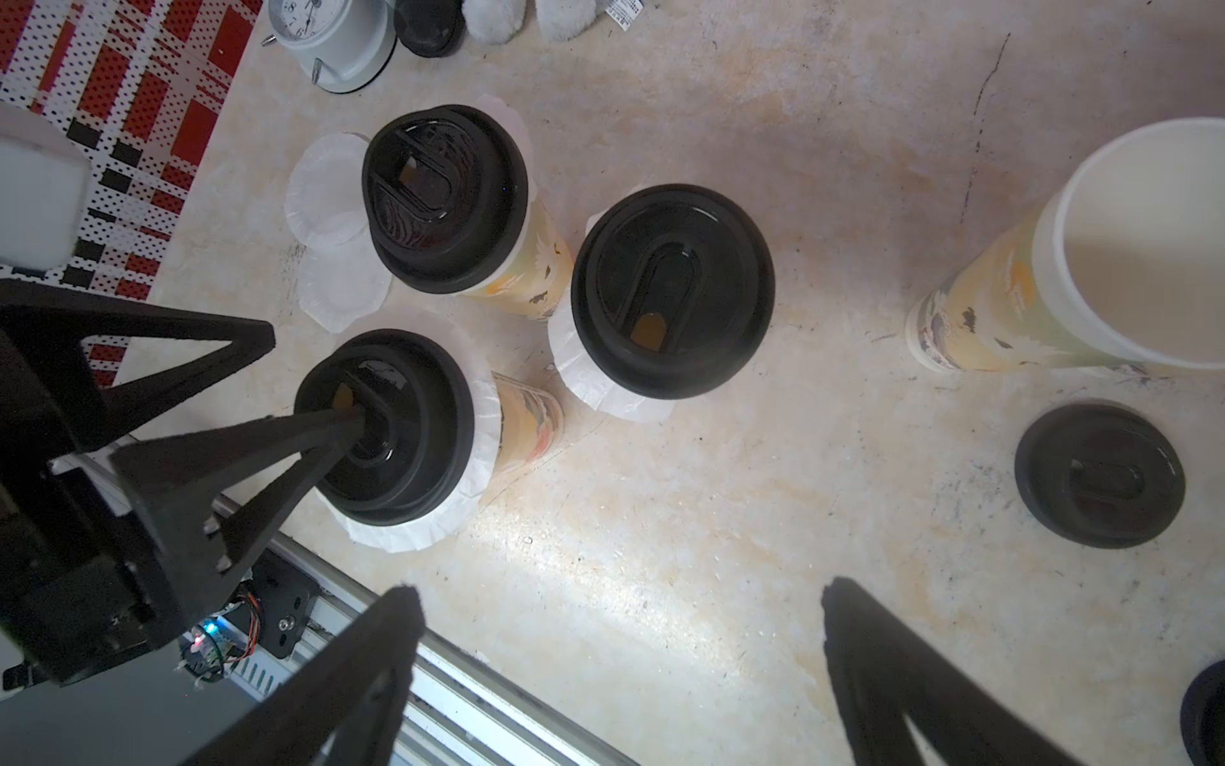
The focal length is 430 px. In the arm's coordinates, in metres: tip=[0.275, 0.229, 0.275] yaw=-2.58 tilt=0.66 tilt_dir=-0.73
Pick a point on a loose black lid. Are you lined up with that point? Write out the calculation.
Loose black lid: pixel (1100, 475)
Where the gripper would land if lowered straight down: (685, 501)
Error right in the picture ≈ 0.272 m
Error up in the picture ≈ 0.024 m
Picture right, in the arm's axes = (cos(yaw), sin(yaw)) = (cos(-2.58), sin(-2.58)) = (-0.846, -0.533)
Picture up, in the arm's axes = (-sin(yaw), cos(yaw)) = (0.533, -0.846)
Move = error right × picture right + error up × picture up = 0.272 × (-0.846, -0.533) + 0.024 × (0.533, -0.846) = (-0.217, -0.165) m
New position = tip + move = (0.275, 0.229) + (-0.217, -0.165) = (0.058, 0.064) m
Distance to move = √((-0.217)² + (-0.165)²) = 0.273 m
Lined up (within 0.02 m)? 0.273 ≥ 0.02, so no
